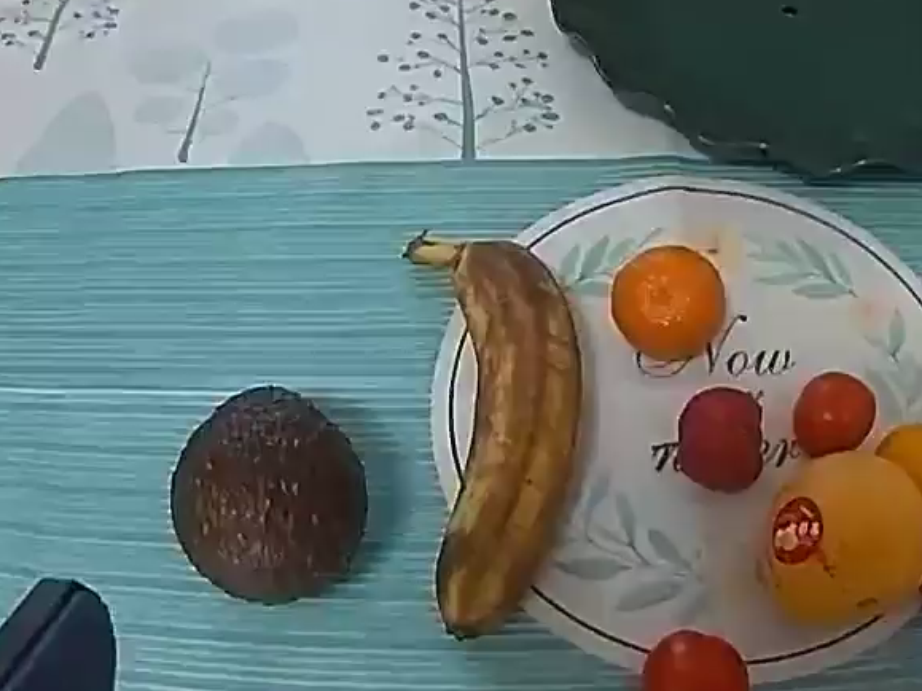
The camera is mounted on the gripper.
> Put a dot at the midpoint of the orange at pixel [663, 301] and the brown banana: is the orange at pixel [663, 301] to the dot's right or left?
Right.
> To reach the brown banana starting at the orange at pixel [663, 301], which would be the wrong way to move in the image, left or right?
Right.
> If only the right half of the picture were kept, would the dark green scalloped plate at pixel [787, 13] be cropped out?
No.
